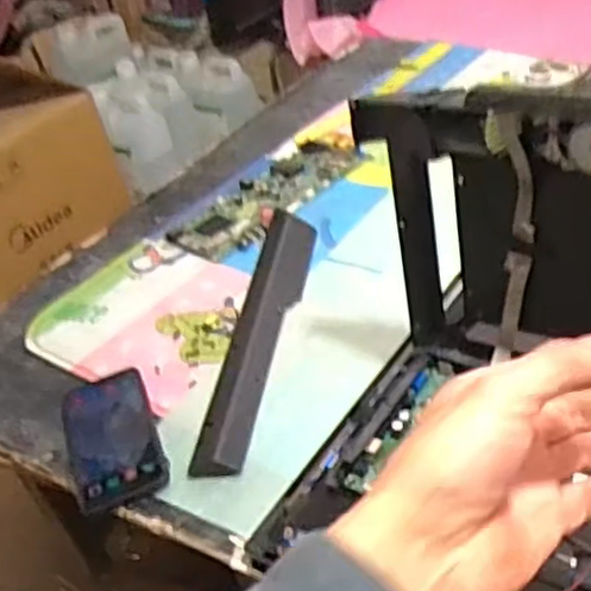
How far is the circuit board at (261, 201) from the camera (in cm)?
104.6
